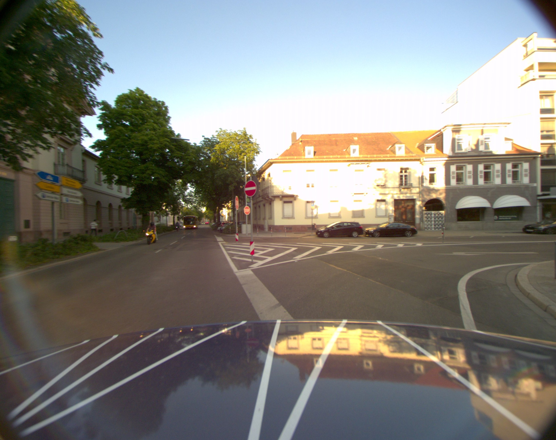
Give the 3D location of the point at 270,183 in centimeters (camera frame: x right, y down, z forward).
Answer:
(-108, -496, 2497)

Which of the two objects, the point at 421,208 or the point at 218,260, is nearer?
the point at 218,260

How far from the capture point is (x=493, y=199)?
2193 cm

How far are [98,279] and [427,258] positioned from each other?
12327mm

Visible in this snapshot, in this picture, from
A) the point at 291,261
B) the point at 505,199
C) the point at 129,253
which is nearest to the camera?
the point at 291,261

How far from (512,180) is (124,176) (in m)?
43.1

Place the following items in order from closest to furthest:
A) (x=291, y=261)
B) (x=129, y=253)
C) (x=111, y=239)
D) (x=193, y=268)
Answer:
(x=193, y=268) → (x=291, y=261) → (x=129, y=253) → (x=111, y=239)

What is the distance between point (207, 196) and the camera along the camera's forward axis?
34.6 metres

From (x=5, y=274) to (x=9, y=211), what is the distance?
11.9 meters

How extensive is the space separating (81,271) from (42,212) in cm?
1420

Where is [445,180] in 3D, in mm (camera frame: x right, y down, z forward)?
(18799, -4740, 22068)

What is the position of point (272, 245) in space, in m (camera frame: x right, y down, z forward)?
(-0.46, 1.57, 13.30)

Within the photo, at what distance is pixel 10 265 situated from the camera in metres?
6.85

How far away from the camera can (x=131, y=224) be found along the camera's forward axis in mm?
33927

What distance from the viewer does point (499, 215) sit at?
72.6 feet

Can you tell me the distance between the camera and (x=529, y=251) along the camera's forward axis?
1007 cm

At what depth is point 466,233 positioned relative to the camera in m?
19.3

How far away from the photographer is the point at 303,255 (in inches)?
372

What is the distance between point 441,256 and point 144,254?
48.5 feet

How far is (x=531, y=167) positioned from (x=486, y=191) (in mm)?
5438

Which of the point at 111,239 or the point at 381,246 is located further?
the point at 111,239

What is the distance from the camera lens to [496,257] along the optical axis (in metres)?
8.71

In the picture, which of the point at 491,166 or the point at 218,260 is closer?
the point at 218,260
